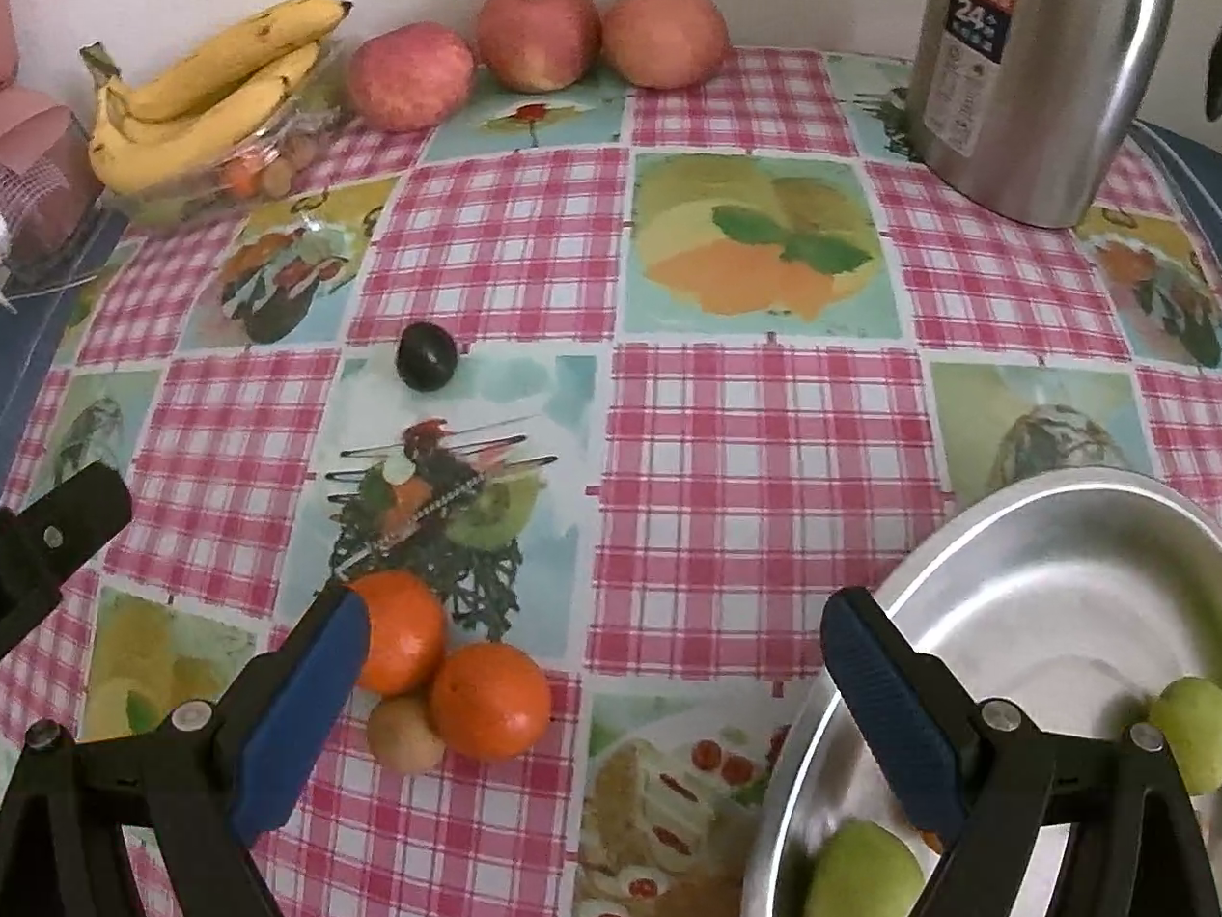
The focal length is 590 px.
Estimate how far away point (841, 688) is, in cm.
9.8
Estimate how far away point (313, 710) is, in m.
0.08
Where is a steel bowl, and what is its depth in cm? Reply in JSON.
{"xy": [1076, 539], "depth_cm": 15.3}
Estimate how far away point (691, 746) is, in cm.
16.2
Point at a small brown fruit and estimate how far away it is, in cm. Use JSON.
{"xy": [404, 735], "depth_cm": 15.4}
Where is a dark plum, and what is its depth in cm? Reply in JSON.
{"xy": [426, 357], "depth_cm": 21.9}
